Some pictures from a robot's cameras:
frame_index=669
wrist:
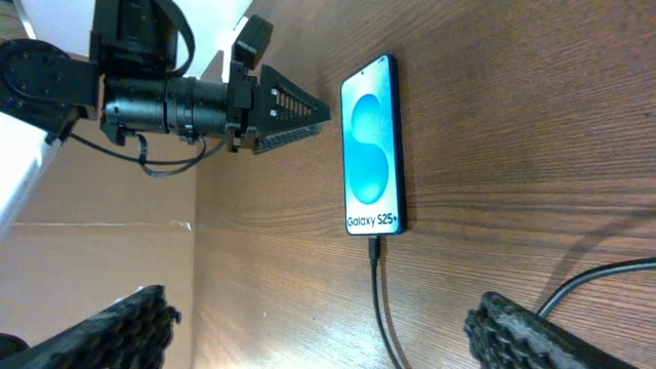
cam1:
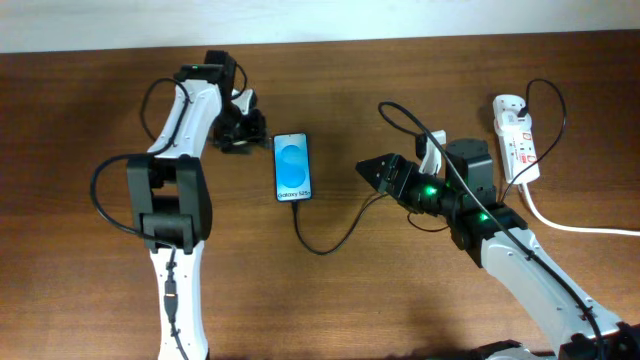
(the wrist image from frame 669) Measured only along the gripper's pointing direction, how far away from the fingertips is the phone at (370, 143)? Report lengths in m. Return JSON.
{"value_m": 0.218}

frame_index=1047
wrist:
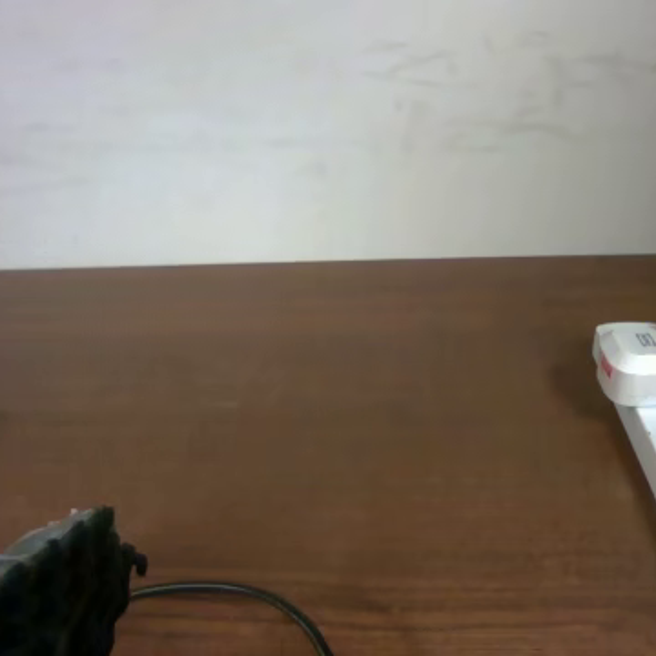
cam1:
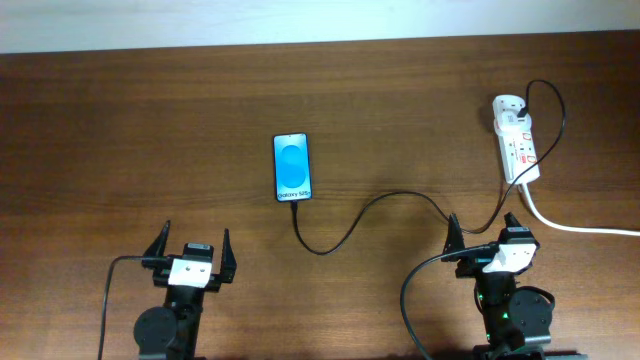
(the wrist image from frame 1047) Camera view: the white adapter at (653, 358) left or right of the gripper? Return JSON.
{"value": "right"}

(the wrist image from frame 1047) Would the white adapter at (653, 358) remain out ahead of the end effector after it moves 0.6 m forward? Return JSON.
{"value": false}

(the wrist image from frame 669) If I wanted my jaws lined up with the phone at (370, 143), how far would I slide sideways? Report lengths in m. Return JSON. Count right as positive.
{"right_m": 0.040}

